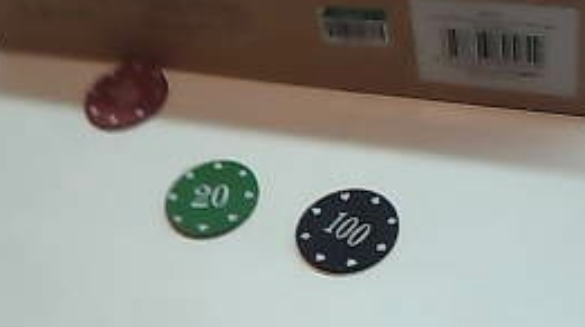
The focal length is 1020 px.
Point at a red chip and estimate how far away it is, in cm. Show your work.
Location: (133, 90)
Endpoints: (88, 118), (161, 74)
Apparent size = sqrt((161 - 88)^2 + (118 - 74)^2) = 85 px
True size ≈ 3.8 cm
Distance from the camera = focal length * true size / apparent size = 1020 * 3.8 / 85 = 45.6 cm
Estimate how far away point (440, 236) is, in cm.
36.5
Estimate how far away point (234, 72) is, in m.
0.439
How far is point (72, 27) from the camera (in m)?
0.459
